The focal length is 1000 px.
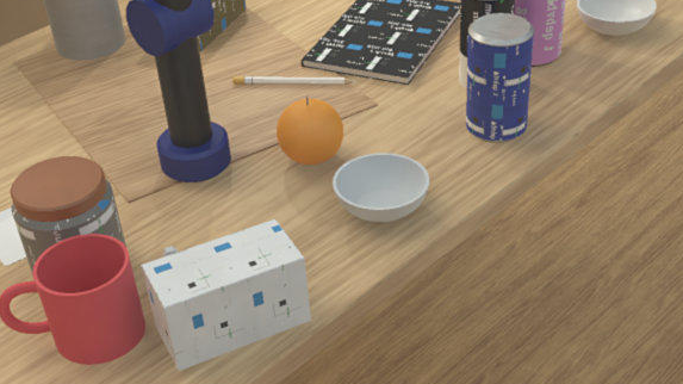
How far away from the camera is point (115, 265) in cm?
86.4

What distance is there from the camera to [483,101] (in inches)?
40.97

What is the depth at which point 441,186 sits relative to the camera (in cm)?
101.1

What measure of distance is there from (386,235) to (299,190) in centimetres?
11.7

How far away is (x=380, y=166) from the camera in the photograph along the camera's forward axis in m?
1.009

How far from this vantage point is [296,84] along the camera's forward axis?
1.183 meters

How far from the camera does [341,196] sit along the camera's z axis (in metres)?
0.952

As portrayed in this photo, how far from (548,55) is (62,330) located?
66.0 cm

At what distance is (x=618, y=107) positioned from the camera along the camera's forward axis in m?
1.123

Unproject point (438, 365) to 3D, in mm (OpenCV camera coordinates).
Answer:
(196, 352, 2009)

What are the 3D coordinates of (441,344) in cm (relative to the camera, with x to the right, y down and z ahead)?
(20.8, 31.5, 205.7)

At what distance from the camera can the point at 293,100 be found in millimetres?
1158

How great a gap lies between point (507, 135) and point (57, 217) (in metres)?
0.474

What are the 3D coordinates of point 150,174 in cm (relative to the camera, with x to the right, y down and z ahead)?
(-20.1, -1.8, 105.3)

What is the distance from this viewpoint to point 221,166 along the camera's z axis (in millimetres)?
1038
